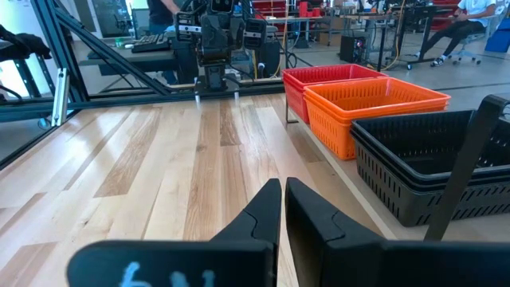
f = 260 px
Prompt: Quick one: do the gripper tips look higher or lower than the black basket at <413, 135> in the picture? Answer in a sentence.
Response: The gripper tips are lower in the picture.

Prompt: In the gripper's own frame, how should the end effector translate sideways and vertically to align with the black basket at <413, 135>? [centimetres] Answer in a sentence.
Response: The sideways and vertical offset from the gripper's axis to the black basket at <413, 135> is 17.9 centimetres right and 4.4 centimetres down.

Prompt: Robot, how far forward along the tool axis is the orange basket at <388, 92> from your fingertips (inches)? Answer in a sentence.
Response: The forward distance from the fingertips along the approach axis to the orange basket at <388, 92> is 13.7 inches.

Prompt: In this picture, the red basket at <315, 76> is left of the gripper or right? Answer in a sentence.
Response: To bring the tool in line with the red basket at <315, 76>, nudge it right.

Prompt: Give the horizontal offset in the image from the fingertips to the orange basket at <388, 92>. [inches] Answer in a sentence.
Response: The off-center distance of the orange basket at <388, 92> from the gripper centerline is 8.4 inches right.

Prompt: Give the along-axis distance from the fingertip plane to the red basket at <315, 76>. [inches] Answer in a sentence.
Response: The red basket at <315, 76> lies ahead of the gripper tips, along the gripper axis, by 16.6 inches.

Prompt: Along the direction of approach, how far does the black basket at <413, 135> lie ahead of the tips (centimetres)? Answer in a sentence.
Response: Along the tool axis, the black basket at <413, 135> sits beyond the tool tip by 20.1 centimetres.

